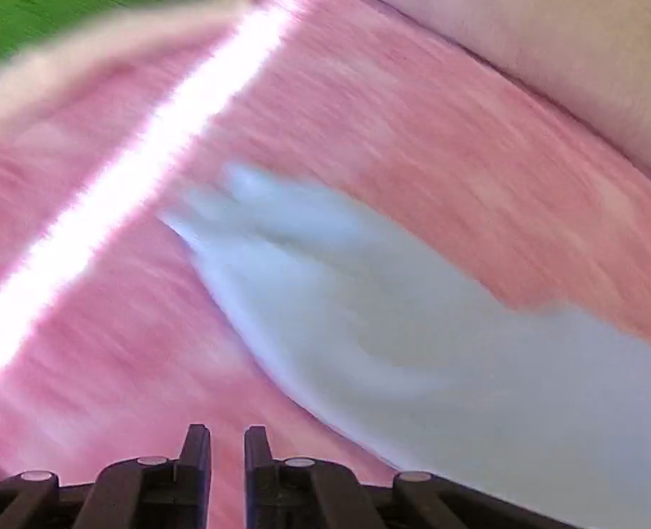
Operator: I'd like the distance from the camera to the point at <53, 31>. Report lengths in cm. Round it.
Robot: 34 centimetres.
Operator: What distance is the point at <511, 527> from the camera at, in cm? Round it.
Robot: 8 centimetres.
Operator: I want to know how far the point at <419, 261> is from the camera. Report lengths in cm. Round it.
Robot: 36 centimetres.
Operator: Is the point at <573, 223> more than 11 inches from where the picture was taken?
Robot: Yep.
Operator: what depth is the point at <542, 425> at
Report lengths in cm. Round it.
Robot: 30 centimetres.
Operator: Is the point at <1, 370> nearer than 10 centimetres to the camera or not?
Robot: Nope.
